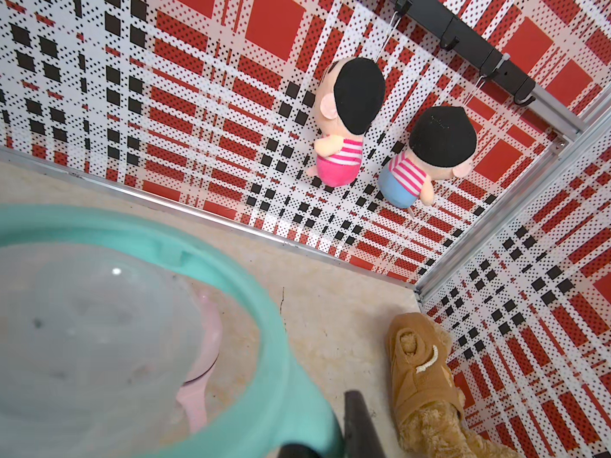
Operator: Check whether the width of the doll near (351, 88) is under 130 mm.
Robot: Yes
